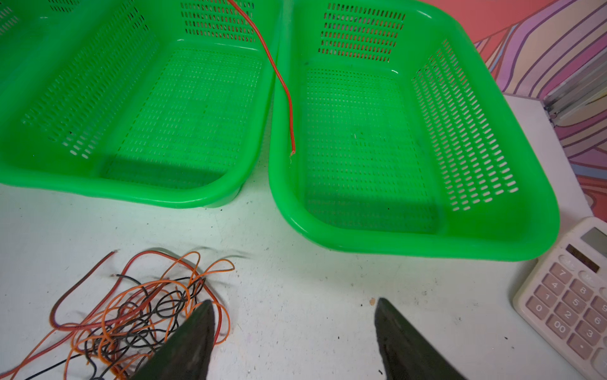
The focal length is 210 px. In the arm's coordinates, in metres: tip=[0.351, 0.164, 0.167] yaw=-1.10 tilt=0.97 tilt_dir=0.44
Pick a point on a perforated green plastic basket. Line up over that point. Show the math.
Perforated green plastic basket: at (414, 173)
Spot straight below the gripper: (284, 311)
Offset right in the image: about 0.187 m
Offset up in the image: about 0.162 m
Image right, in the arm's axes = (cos(yaw), sin(yaw)) = (cos(-1.10), sin(-1.10)) = (0.454, -0.891)
Image up, in the arm's axes = (-sin(yaw), cos(yaw)) = (0.891, 0.454)
Move = offset right * image right + offset up * image up = 0.187 * (0.454, -0.891) + 0.162 * (0.891, 0.454) = (0.229, -0.093) m
New position = tip + move = (0.351, 0.164) + (0.229, -0.093) = (0.580, 0.071) m
Length of the move = sqrt(0.229^2 + (-0.093)^2) = 0.247 m
Lined up to begin with (within 0.02 m)? 0.247 >= 0.02, so no
